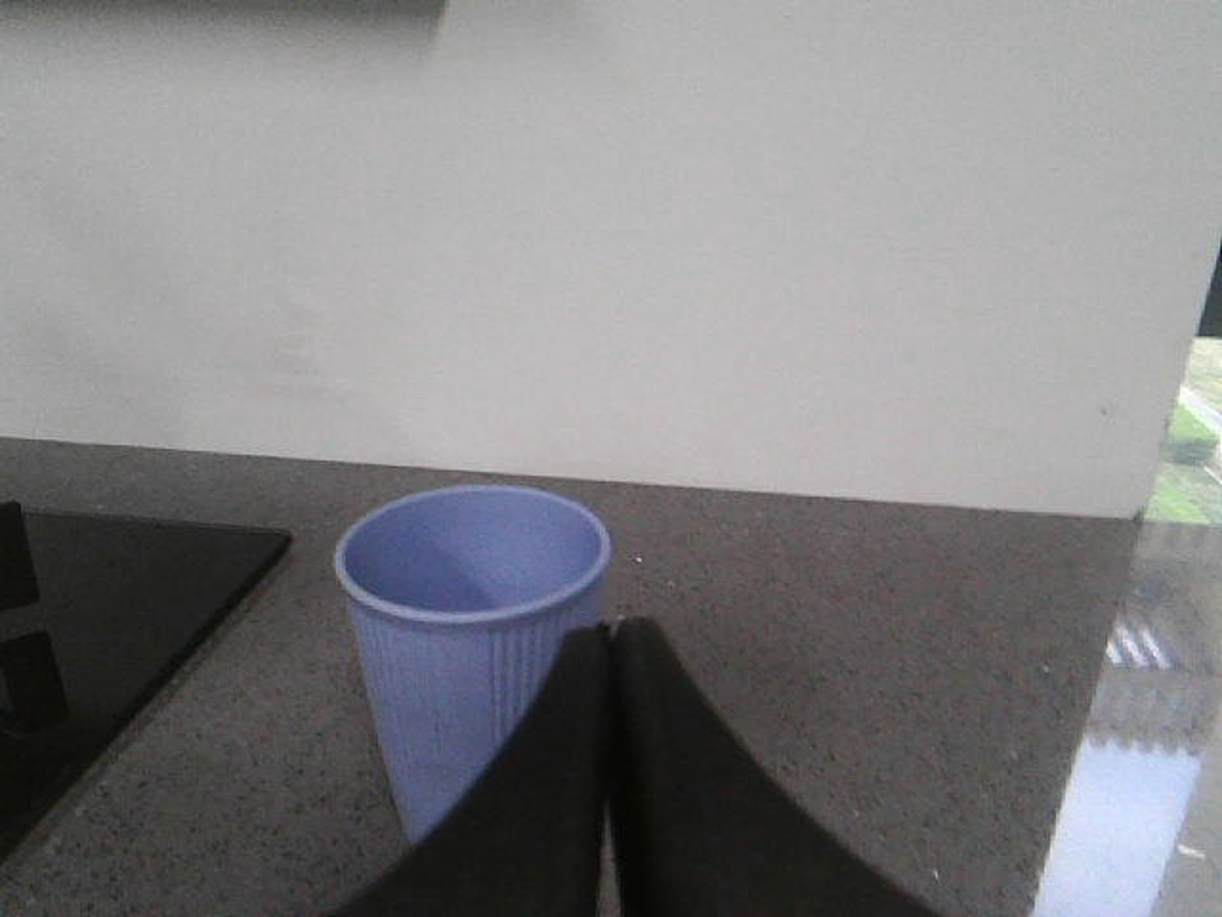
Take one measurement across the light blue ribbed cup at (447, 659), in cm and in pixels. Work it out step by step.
True size: about 6.9 cm
Edges: (366, 680), (597, 622)
Size in pixels = sqrt((597 - 366)^2 + (680 - 622)^2) = 238 px
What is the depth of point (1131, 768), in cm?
35.7
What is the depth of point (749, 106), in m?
0.496
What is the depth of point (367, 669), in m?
0.276
